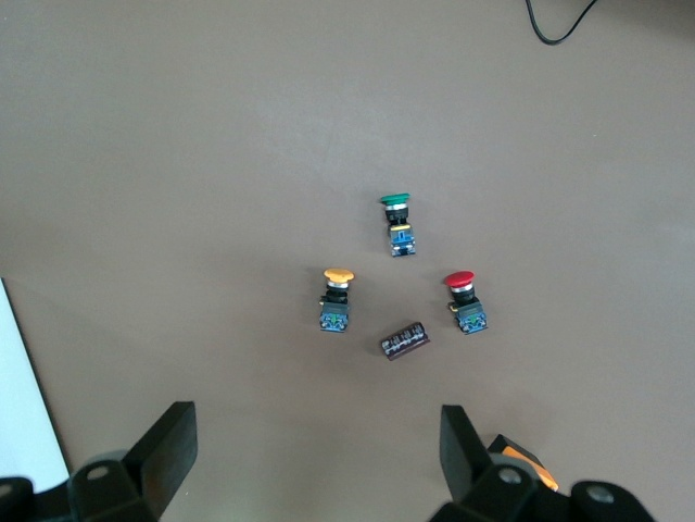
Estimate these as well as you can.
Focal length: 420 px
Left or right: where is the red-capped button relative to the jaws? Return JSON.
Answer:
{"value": "right"}
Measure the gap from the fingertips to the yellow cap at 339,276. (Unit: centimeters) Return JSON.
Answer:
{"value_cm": 38.1}
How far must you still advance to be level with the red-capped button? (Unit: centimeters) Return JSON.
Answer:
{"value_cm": 38.5}
